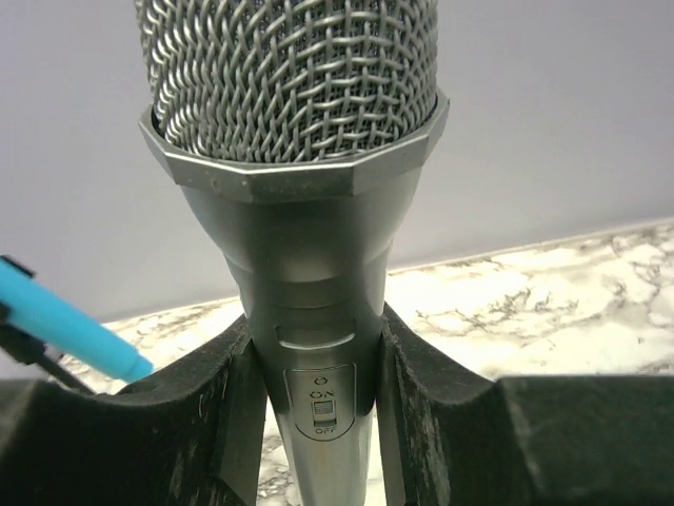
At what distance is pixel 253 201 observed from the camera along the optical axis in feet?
0.204

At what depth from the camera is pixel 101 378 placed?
2.199ft

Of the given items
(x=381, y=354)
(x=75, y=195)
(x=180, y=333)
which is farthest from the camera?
(x=180, y=333)

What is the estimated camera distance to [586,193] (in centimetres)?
53.8

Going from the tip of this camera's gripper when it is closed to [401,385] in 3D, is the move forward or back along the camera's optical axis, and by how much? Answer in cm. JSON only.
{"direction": "back", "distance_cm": 6.7}

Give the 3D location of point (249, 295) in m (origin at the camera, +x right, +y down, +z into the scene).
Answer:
(-0.019, 0.008, 0.086)

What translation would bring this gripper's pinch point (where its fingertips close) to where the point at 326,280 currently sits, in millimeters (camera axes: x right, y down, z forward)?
(4, -15, -71)

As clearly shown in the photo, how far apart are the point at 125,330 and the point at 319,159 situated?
803 mm

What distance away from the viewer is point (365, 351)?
0.338ft

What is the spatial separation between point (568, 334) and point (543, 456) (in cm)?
50.8

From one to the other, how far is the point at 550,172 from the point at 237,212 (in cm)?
54.7

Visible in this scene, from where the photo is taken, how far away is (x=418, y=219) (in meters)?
0.585

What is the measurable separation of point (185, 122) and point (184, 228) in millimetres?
605

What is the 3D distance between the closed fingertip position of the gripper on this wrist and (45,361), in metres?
0.329

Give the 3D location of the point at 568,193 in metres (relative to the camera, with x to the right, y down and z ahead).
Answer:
(0.300, -0.081, 0.539)

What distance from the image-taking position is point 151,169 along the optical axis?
0.563 m

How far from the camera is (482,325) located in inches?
20.35

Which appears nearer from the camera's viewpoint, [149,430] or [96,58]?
[149,430]

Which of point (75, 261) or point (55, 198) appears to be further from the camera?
point (75, 261)

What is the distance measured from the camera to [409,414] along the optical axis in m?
0.073

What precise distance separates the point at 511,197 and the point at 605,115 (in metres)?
0.138

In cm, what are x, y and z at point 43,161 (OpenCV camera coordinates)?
(-41.0, -12.9, 56.5)

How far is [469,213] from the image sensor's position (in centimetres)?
57.0

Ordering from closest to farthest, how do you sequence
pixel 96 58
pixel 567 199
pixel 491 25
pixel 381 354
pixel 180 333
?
pixel 381 354, pixel 491 25, pixel 96 58, pixel 567 199, pixel 180 333

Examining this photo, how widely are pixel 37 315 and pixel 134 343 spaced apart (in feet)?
1.429

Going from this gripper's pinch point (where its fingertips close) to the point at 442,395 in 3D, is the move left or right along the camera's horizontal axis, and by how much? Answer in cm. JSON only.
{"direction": "right", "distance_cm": 2.3}

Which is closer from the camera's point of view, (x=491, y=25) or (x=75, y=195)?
(x=491, y=25)
